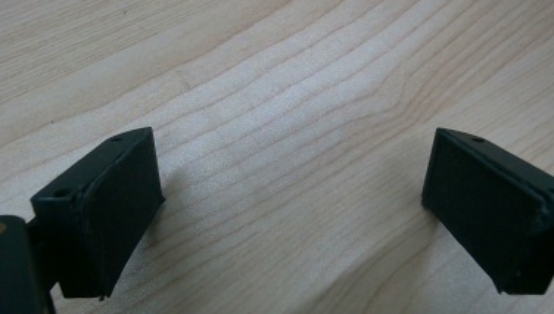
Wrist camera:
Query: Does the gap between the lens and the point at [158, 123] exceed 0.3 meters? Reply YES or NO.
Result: NO
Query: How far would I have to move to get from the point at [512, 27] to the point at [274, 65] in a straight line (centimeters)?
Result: 10.6 centimeters
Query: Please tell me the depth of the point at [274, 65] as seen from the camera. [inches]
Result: 5.0 inches
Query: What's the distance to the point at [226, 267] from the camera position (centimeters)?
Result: 9.6 centimeters
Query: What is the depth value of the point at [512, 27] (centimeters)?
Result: 13.9 centimeters
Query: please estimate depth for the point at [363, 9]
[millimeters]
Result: 140 millimeters
